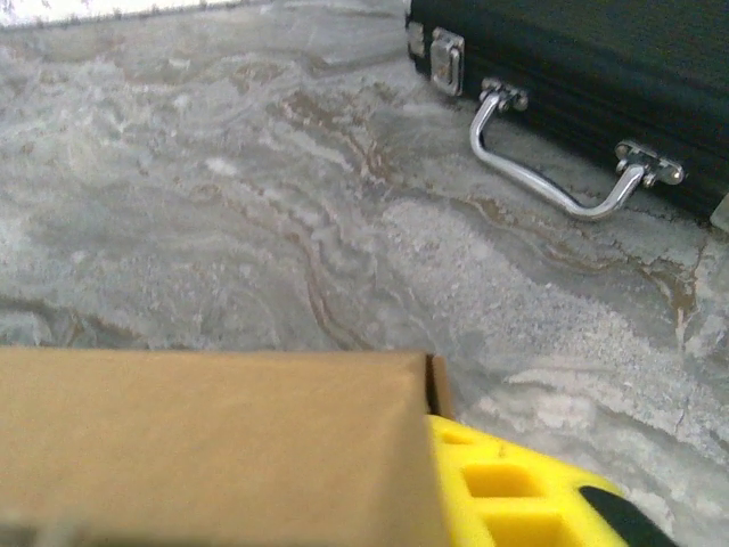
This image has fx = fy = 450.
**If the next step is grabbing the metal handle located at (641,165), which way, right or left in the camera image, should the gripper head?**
right

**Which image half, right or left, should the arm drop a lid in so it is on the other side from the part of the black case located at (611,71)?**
left

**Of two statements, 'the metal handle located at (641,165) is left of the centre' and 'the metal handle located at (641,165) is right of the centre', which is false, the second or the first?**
the first

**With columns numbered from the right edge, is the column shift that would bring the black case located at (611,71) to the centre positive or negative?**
positive

